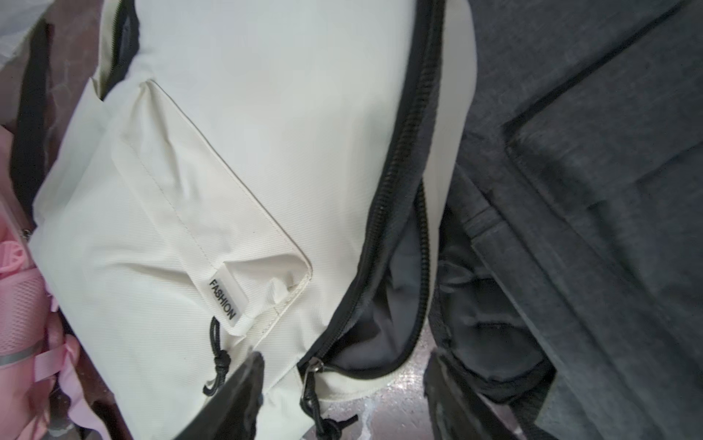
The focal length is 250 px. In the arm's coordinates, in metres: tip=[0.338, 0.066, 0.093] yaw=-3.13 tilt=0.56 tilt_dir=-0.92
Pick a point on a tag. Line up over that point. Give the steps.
Tag: pixel (225, 289)
Spot straight below the gripper: (373, 317)
Error right in the image ≈ -0.096 m
Error up in the image ≈ 0.007 m
Image right, in the arm's axes = (cos(yaw), sin(yaw)) = (cos(-3.13), sin(-3.13)) = (-1.000, -0.012)
Image up, in the arm's axes = (-sin(yaw), cos(yaw)) = (0.012, -1.000)
Move = error right × image right + error up × image up = -0.096 × (-1.000, -0.012) + 0.007 × (0.012, -1.000) = (0.096, -0.006) m
Goal = tip + move = (0.338, 0.066) + (0.096, -0.006) = (0.434, 0.060) m
Length of the move = √(0.096² + (-0.006)²) = 0.096 m
Already lined up (within 0.02 m)? 0.096 ≥ 0.02, so no
